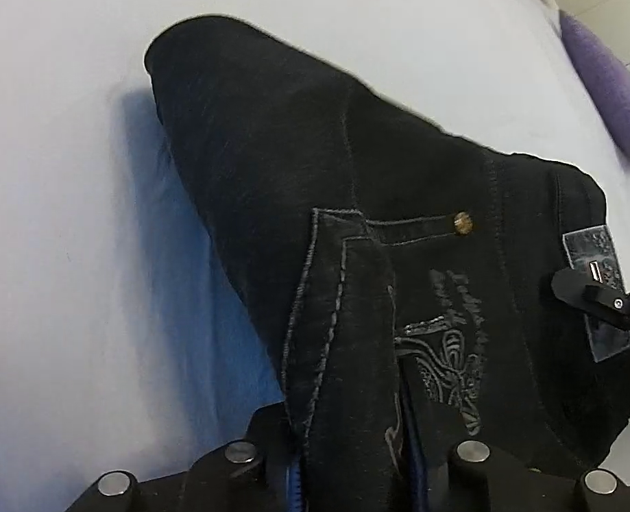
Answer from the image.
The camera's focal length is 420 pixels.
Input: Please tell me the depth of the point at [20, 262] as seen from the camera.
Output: around 11.0cm
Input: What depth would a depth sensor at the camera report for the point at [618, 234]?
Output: around 60.1cm
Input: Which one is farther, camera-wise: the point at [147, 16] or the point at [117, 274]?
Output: the point at [147, 16]
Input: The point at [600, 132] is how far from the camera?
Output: around 77.0cm
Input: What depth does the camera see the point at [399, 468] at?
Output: around 8.4cm
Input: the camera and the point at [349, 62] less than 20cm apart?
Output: no
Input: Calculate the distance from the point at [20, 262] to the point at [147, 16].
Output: around 12.5cm
